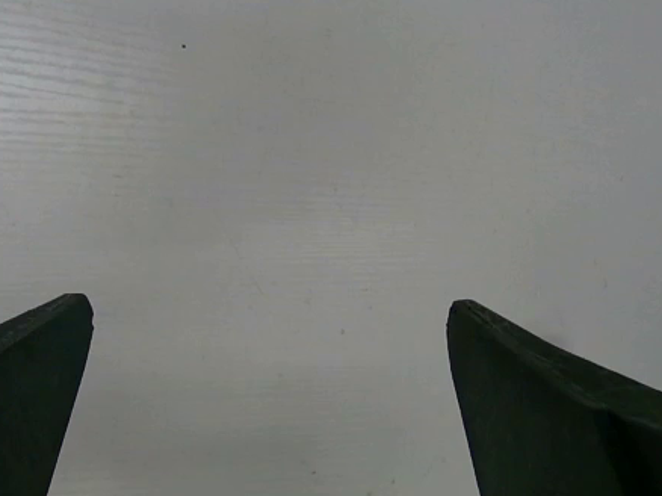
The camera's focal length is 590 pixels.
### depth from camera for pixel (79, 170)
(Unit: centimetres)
25.9 cm from the camera.

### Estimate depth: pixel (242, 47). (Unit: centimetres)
Its depth is about 29.1 cm.

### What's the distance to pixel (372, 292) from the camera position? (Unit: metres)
About 0.318 m.

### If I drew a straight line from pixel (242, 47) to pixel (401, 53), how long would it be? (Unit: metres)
Best guess: 0.090 m.

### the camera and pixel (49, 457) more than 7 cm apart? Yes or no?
Yes.

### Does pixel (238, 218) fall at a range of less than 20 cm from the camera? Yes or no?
No.

